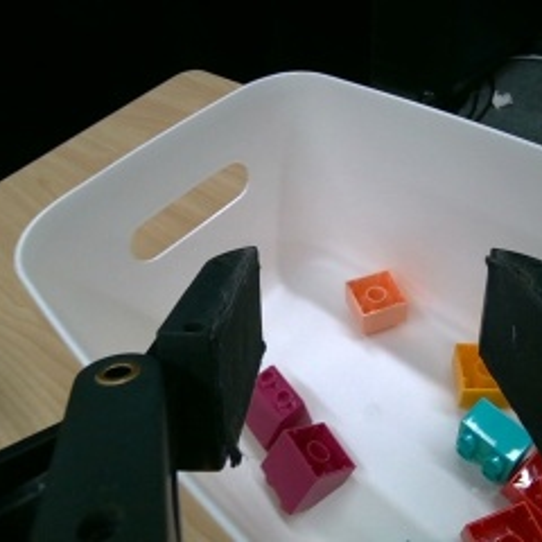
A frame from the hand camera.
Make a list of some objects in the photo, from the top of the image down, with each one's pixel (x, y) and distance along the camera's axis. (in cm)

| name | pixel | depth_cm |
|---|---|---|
| red toy block | [376, 301] | 31.2 |
| orange toy block | [473, 380] | 27.3 |
| magenta toy block | [276, 407] | 26.2 |
| teal toy block | [497, 443] | 23.6 |
| magenta toy block | [308, 464] | 24.8 |

